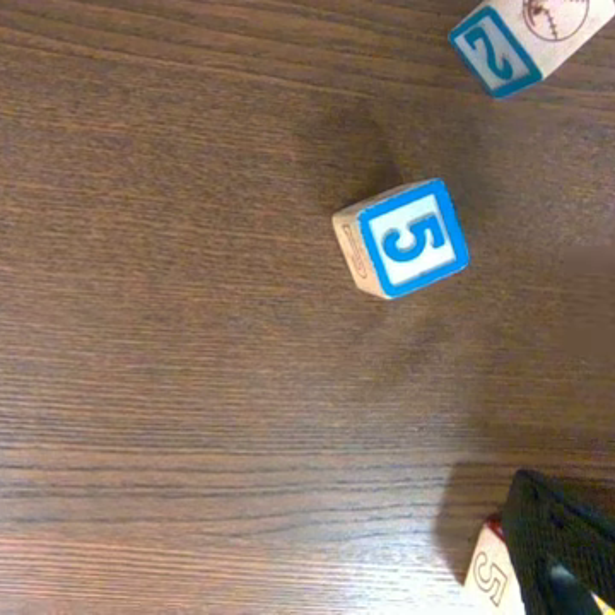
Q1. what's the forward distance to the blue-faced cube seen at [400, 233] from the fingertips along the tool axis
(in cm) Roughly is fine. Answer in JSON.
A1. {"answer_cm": 10}

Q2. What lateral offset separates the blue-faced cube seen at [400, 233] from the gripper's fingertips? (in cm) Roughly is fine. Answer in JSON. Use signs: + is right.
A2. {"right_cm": 5}

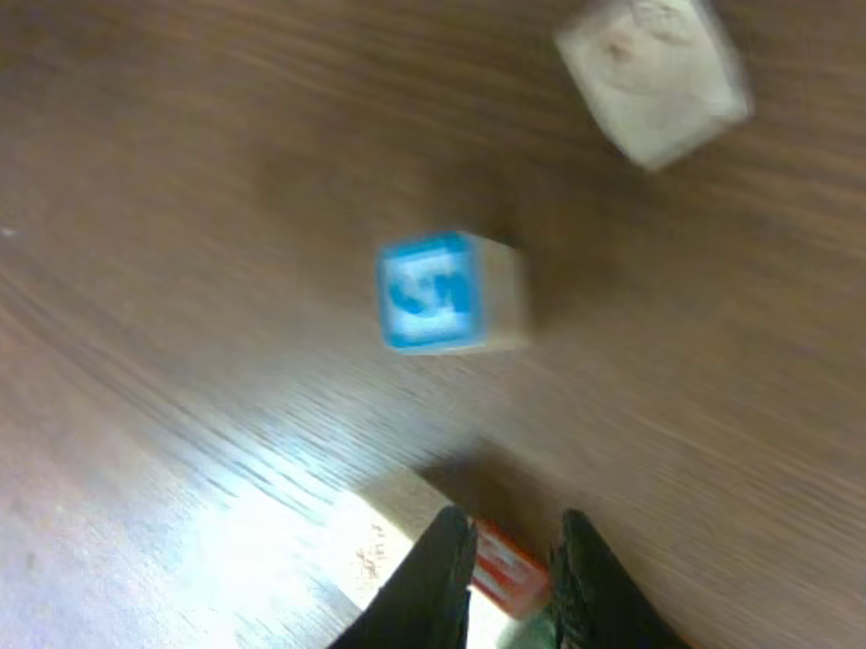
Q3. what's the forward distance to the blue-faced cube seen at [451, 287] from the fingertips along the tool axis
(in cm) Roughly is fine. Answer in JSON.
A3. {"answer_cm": 8}

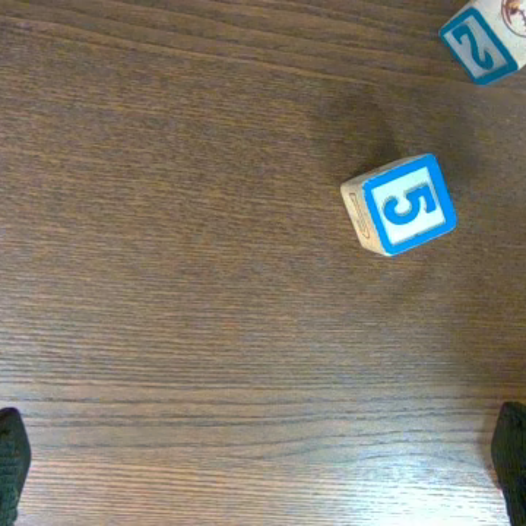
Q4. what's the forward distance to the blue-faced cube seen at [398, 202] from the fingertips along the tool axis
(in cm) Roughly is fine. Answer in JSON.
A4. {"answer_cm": 10}

